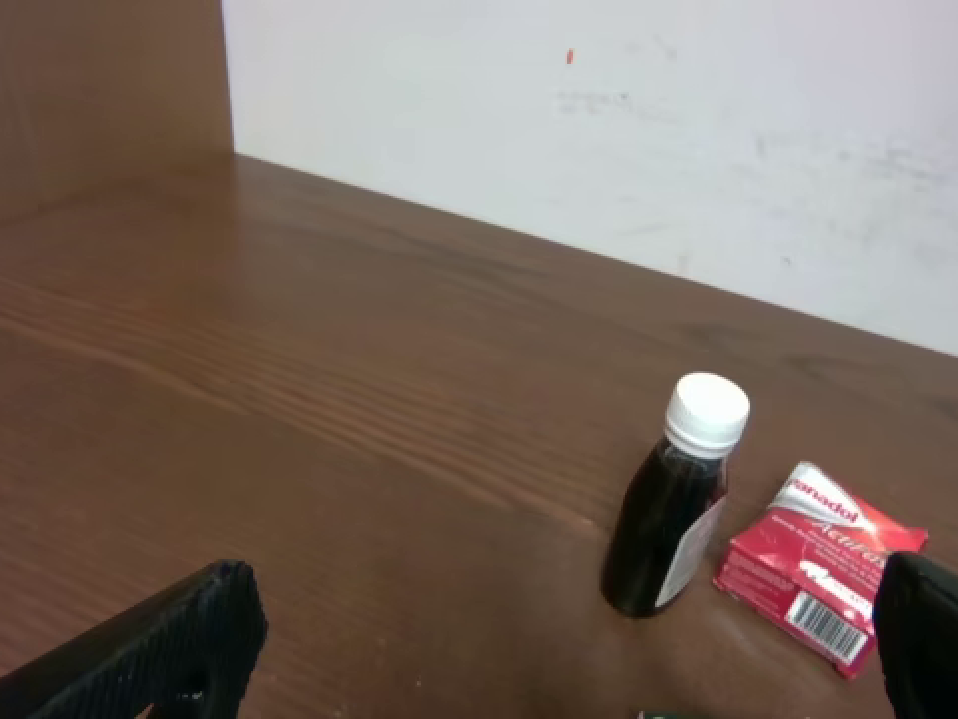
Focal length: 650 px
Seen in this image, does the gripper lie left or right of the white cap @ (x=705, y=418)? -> left
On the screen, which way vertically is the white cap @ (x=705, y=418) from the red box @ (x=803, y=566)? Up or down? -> up
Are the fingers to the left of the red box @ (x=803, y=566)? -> yep
